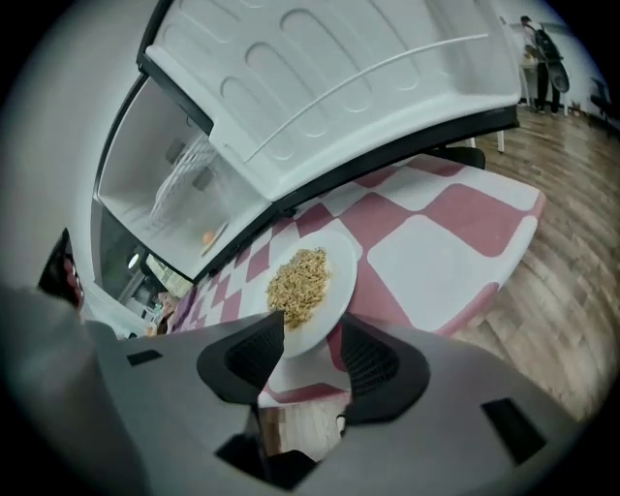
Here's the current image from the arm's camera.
Query: How far is the spot at pixel (312, 298) from me, looking through this camera? Answer in mm.
Result: 138 millimeters.
Query: Looking at this photo, what's the depth of the spot at pixel (436, 265)? Answer in mm.
Result: 93 millimeters.
Query: Depth reading at the spot at pixel (240, 128)? Answer in mm.
Result: 164 millimeters.
